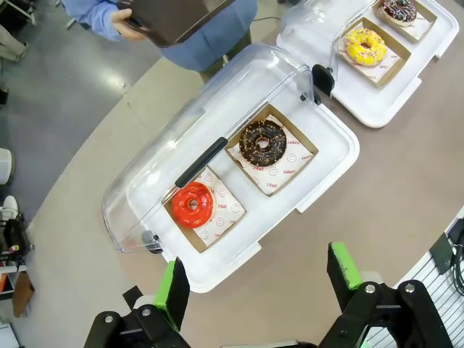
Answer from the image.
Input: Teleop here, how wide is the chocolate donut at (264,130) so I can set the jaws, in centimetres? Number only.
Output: 9.0
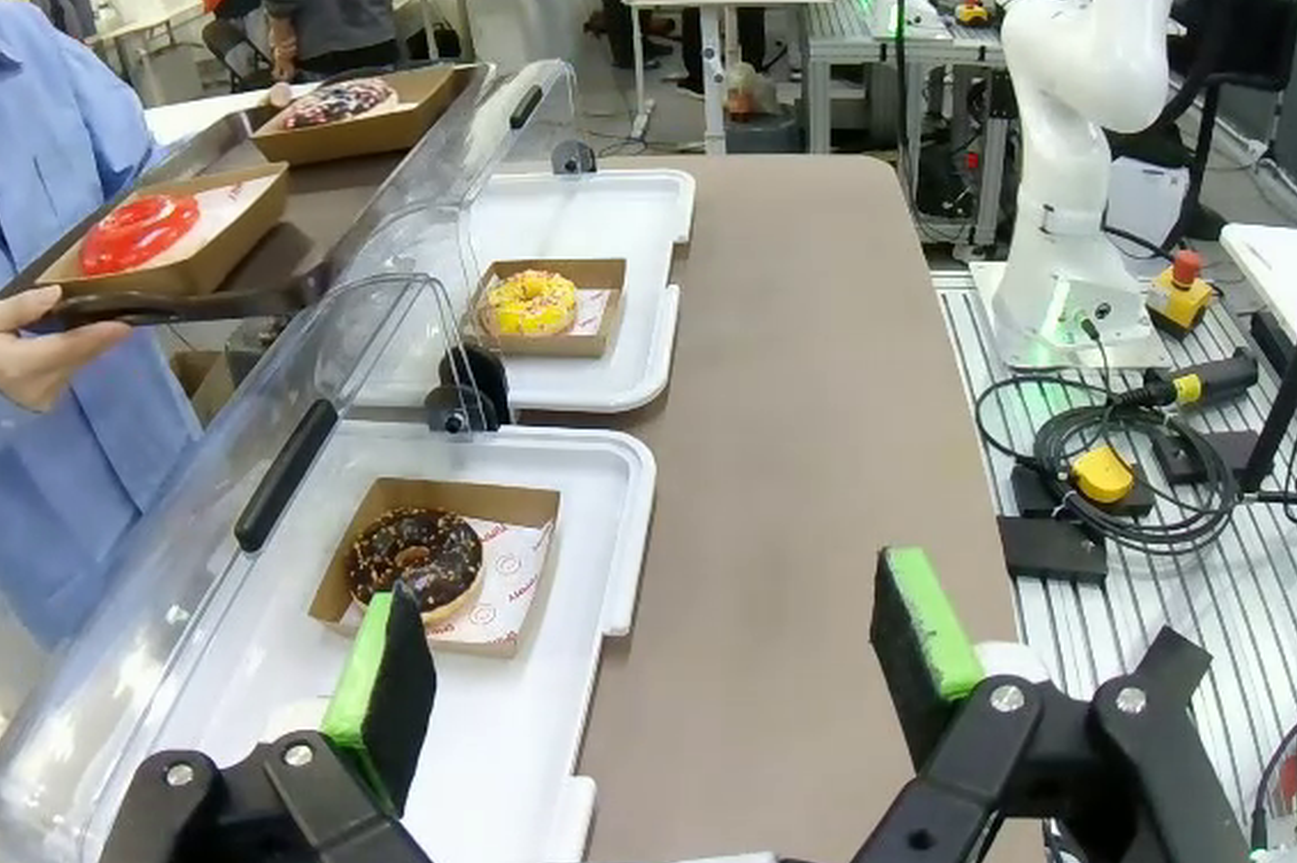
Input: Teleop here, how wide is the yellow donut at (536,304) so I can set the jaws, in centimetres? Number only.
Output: 8.6
